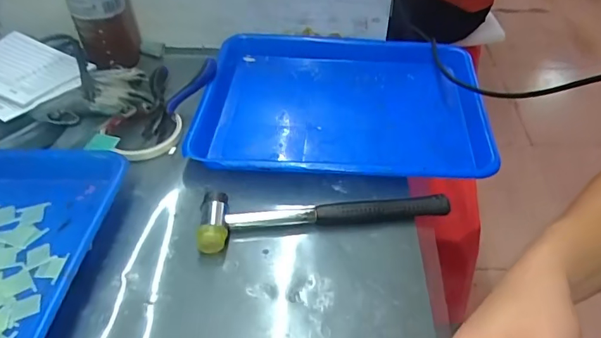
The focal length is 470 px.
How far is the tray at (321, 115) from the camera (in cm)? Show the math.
Opposite edges: (184, 140), (500, 154)
Real size across the line of sight ≈ 38.6 cm
Size in the image = √((500 − 184)² + (154 − 140)²) = 316 px
Depth = focal length × real size ÷ size in the image = 470 × 38.6 ÷ 316 = 57.4 cm
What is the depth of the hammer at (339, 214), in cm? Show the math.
Opposite edges: (202, 212), (450, 212)
Real size across the line of sight ≈ 24.3 cm
Size in the image = 450 − 202 = 248 px
Depth = focal length × real size ÷ size in the image = 470 × 24.3 ÷ 248 = 46.1 cm
